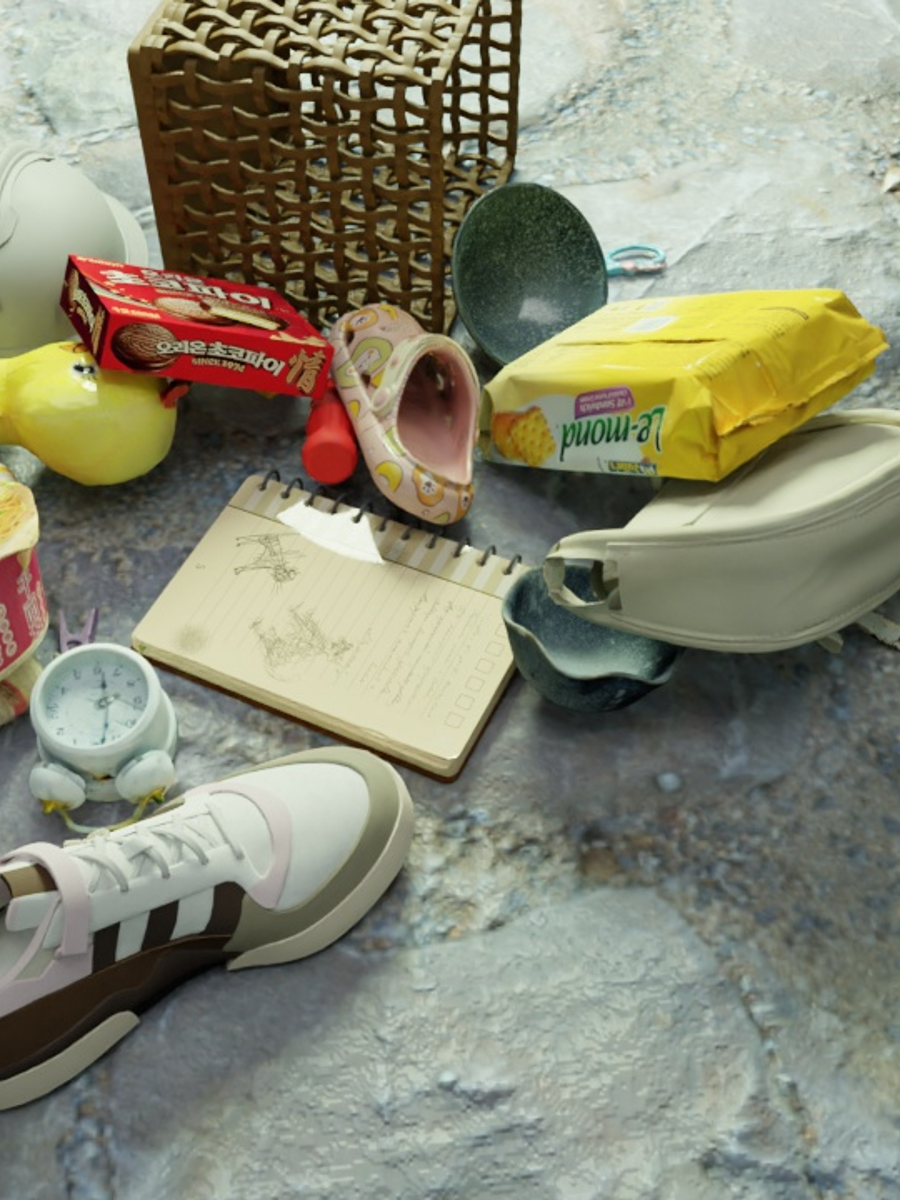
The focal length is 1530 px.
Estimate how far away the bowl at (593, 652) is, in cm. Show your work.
Opposite edges: (513, 582), (644, 695)
Actual size across the view ≈ 10.1 cm
Size in pixels = sqrt((644 - 513)^2 + (695 - 582)^2) = 173 px
Distance = focal length * actual size / size in pixels = 1530 * 10.1 / 173 = 89.3 cm
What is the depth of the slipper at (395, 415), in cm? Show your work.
Opposite edges: (377, 303), (460, 520)
Actual size across the view ≈ 15.4 cm
Size in pixels = sqrt((460 - 377)^2 + (520 - 303)^2) = 232 px
Distance = focal length * actual size / size in pixels = 1530 * 15.4 / 232 = 101.6 cm
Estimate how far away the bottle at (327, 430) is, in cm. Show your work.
Opposite edges: (317, 390), (340, 483)
Actual size across the view ≈ 6.6 cm
Size in pixels = sqrt((340 - 317)^2 + (483 - 390)^2) = 96 px
Distance = focal length * actual size / size in pixels = 1530 * 6.6 / 96 = 105.2 cm
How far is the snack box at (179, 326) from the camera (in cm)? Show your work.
Opposite edges: (61, 307), (332, 352)
Actual size across the view ≈ 18.5 cm
Size in pixels = sqrt((332 - 61)^2 + (352 - 307)^2) = 275 px
Distance = focal length * actual size / size in pixels = 1530 * 18.5 / 275 = 102.9 cm
